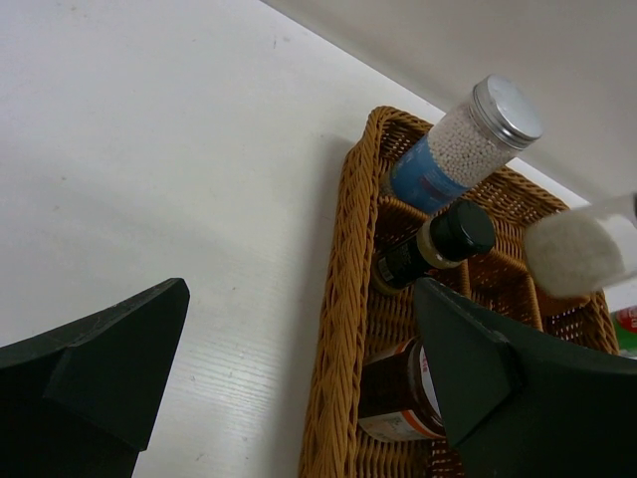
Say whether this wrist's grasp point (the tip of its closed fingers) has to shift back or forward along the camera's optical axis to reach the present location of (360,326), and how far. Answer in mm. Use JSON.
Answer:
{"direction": "forward", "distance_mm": 101}

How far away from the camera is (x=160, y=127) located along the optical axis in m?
0.322

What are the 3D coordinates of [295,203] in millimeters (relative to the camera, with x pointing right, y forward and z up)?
(-14, 350, 37)

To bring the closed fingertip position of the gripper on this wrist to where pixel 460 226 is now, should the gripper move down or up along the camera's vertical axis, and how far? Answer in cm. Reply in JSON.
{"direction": "up", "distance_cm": 2.8}

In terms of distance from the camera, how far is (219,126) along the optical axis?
0.351 m

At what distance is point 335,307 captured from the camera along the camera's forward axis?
0.286 metres

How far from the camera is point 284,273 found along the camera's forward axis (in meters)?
0.313

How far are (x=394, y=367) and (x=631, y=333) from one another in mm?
350

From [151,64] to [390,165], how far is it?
0.254m

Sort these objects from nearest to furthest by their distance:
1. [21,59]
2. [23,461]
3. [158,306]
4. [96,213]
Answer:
[23,461], [158,306], [96,213], [21,59]

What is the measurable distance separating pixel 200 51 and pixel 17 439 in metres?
0.395

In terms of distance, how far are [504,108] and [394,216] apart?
0.371 feet

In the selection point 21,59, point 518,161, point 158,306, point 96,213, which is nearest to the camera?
point 158,306

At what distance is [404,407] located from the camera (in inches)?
8.94

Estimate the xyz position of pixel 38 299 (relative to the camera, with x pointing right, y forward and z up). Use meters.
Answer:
(-0.162, 0.228, -0.032)

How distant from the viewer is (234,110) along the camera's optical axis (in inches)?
14.51

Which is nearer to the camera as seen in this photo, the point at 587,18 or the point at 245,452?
the point at 245,452

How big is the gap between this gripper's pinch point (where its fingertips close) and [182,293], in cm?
4.5

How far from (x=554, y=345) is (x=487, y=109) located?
0.749ft

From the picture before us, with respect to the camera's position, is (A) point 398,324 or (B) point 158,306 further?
(A) point 398,324

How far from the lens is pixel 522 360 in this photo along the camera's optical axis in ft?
0.236

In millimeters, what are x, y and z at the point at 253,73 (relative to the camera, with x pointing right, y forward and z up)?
(-61, 405, 180)

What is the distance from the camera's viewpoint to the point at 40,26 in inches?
12.39

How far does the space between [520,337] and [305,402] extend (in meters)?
0.214

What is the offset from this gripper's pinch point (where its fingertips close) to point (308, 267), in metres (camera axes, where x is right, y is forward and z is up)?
(0.002, 0.176, -0.002)

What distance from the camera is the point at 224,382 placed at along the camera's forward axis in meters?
0.254

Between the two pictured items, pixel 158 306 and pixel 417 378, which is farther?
pixel 417 378
